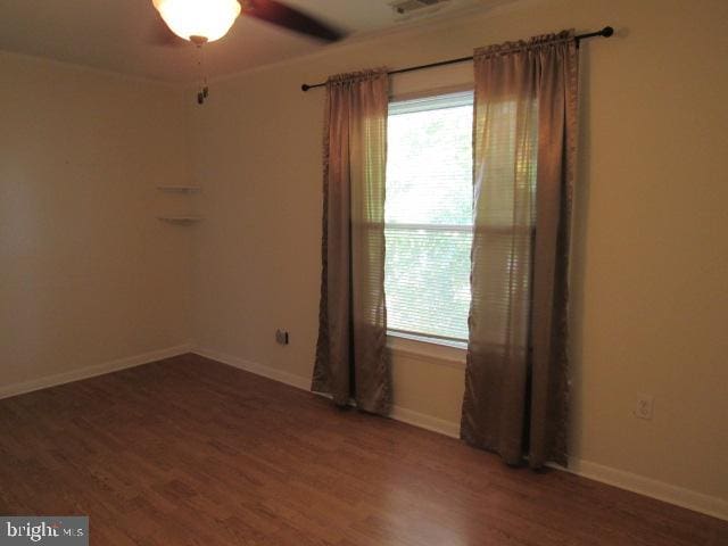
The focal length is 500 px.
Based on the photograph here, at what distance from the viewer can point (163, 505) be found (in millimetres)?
2381

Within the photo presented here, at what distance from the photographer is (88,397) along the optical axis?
3.71 metres

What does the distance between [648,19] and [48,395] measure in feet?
14.8

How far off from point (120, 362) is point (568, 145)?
3.95 meters

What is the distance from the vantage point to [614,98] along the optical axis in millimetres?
2404

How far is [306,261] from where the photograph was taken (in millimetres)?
3807

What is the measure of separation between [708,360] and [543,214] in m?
0.99

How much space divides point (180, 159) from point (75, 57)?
1.18 m

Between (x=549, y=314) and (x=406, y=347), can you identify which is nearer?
(x=549, y=314)

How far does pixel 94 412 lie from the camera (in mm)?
3447

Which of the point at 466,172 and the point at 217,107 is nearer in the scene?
the point at 466,172

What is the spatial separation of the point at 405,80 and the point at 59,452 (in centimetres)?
303

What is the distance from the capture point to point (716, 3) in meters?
2.13

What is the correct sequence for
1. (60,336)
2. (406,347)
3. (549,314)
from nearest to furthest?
(549,314) → (406,347) → (60,336)

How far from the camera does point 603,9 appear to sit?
7.85 ft

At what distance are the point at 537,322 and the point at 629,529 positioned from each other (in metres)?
1.00

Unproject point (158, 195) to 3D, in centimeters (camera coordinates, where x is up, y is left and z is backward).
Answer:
(71, 187, -451)

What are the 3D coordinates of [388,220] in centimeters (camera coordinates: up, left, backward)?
(36, -16, -332)

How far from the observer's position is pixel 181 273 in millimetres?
4750

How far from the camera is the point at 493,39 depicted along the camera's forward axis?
2.72 meters

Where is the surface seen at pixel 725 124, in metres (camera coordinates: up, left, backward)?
(0.64, -1.57, -2.15)

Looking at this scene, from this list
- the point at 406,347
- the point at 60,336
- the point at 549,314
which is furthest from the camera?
the point at 60,336

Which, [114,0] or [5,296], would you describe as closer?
[114,0]
